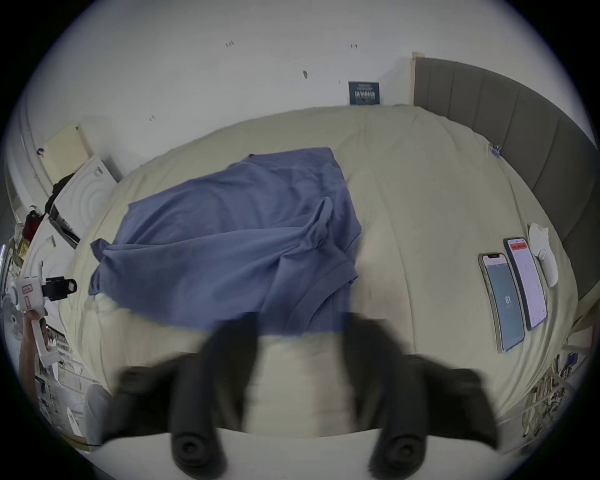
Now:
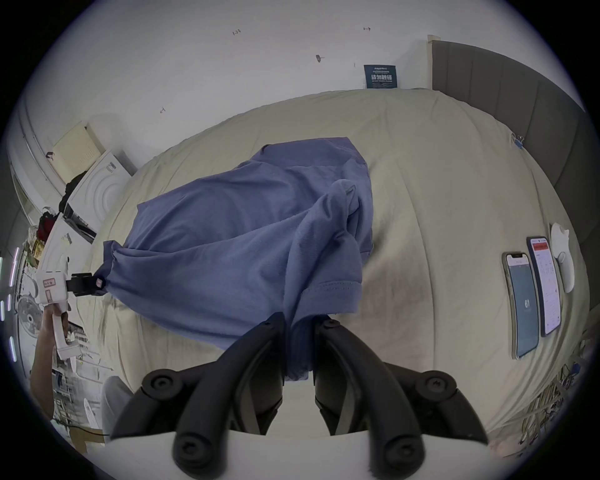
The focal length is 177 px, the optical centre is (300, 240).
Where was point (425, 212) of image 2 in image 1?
[399, 219]
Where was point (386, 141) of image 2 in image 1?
[364, 155]
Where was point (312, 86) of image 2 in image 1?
[298, 101]
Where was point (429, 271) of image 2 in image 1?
[405, 272]
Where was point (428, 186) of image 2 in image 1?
[403, 196]
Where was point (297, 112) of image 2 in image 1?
[282, 127]
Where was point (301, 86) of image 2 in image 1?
[287, 101]
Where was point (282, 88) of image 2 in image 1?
[268, 102]
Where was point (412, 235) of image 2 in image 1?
[387, 240]
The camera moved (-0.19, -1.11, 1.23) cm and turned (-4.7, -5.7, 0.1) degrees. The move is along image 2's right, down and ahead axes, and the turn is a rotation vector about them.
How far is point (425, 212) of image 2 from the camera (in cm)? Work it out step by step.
Match in image 1: (399, 219)
Lens distortion: too large to triangulate
Depth by eye ~ 19.7 cm
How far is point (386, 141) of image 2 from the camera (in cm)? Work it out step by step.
Match in image 1: (364, 155)
Lens distortion: too large to triangulate
Depth by eye ~ 29.0 cm
